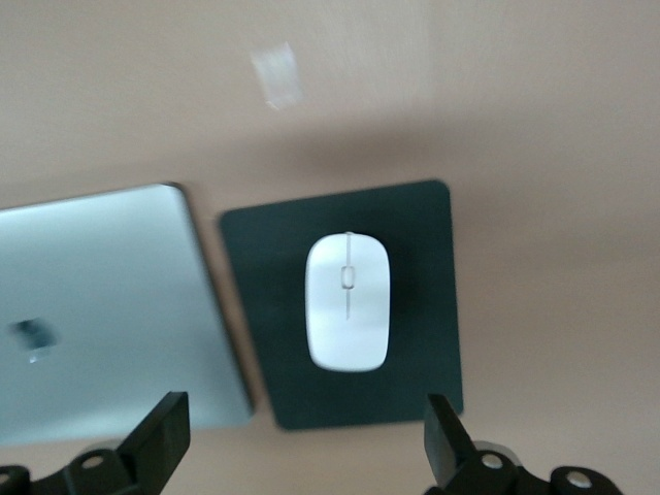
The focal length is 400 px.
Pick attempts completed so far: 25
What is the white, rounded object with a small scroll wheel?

A computer mouse

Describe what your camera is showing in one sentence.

Two black gripper fingers reach in from the bottom of a view of a beige surface, where a white computer mouse rests on a dark mouse pad beside a closed silver laptop.

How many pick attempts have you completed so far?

25 pick attempts

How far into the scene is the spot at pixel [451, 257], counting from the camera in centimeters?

About 27.9 cm

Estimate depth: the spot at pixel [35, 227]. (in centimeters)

About 28.1 cm

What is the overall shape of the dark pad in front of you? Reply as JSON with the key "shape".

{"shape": "rectangle with rounded corners"}

